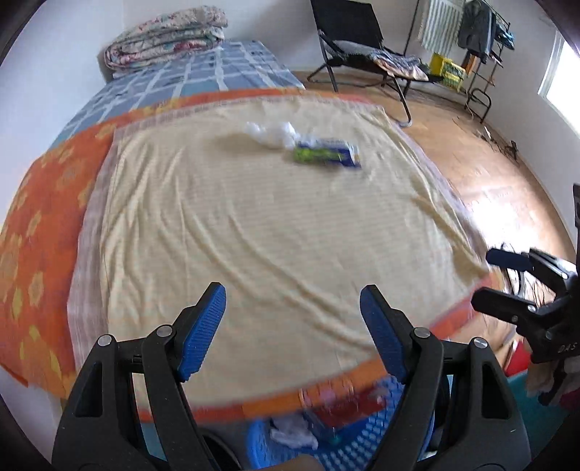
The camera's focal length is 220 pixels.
depth of the point at (251,84)
Answer in m. Answer: 0.573 metres
the depth at the point at (206,192)? Answer in m. Answer: 0.276 metres
Is the separation between the red packet located at (344,402) and the camera under 0.4 metres? Answer: Yes
Depth-wise, which is further back, the striped cream blanket located at (261,232) or the crumpled white plastic bag located at (270,133)? Answer: The crumpled white plastic bag
